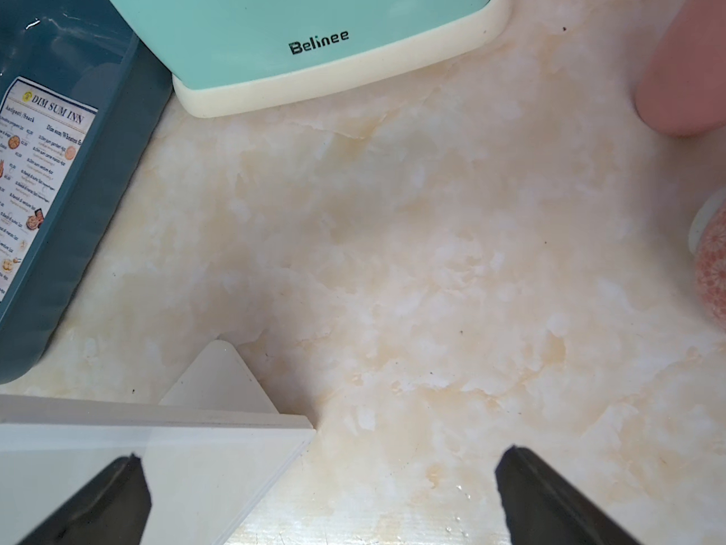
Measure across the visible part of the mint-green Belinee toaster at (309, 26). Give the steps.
Physical size ≈ 26.8 cm
Endpoints: (132, 26), (503, 26)
Size in the image = 503 − 132 = 371 px
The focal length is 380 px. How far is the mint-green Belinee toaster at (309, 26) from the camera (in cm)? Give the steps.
Depth = focal length × physical size / size in the image = 380 × 26.8 / 371 = 27.5 cm
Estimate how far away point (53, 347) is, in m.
0.35
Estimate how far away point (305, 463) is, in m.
0.28
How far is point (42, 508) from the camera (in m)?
0.14
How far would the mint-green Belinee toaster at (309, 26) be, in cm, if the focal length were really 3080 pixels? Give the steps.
Depth = focal length × physical size / size in the image = 3080 × 26.8 / 371 = 222.5 cm
